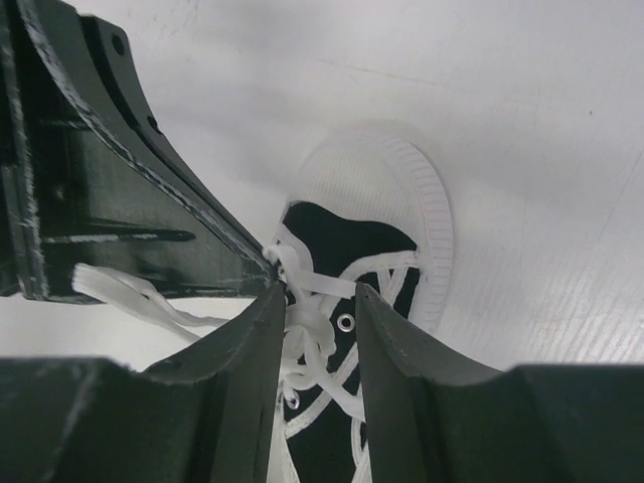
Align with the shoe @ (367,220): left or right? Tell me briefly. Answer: Right, that's it.
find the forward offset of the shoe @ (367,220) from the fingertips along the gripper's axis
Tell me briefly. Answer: It's 5.3 cm.
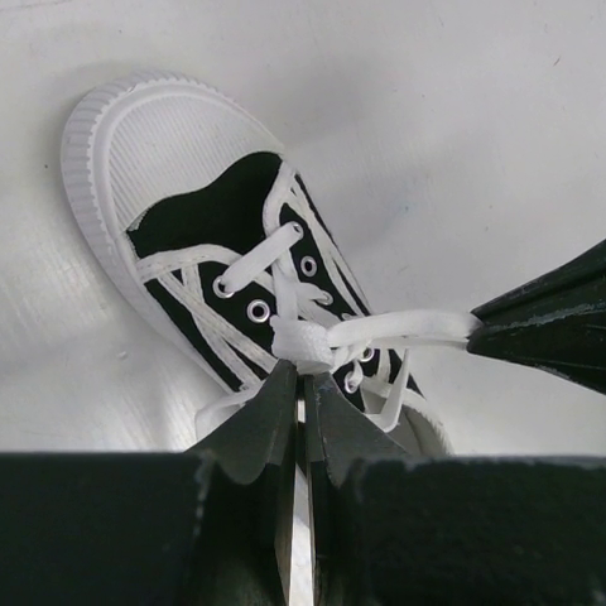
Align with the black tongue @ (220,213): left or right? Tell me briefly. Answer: Left, that's it.
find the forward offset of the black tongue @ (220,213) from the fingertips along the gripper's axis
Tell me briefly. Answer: It's 7.0 cm.
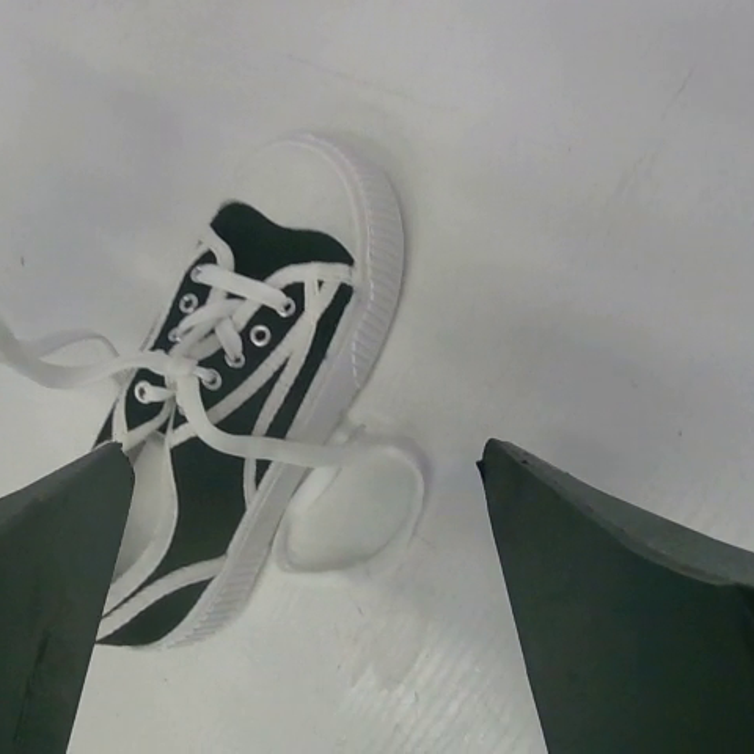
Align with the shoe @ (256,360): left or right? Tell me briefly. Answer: Left, that's it.
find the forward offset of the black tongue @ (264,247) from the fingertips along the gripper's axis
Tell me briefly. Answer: It's 13.3 cm.
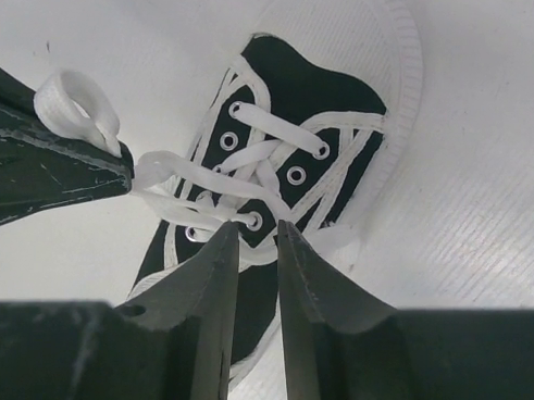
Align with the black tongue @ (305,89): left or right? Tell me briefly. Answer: Right, that's it.
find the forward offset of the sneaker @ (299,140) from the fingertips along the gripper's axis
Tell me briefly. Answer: It's 5.4 cm.
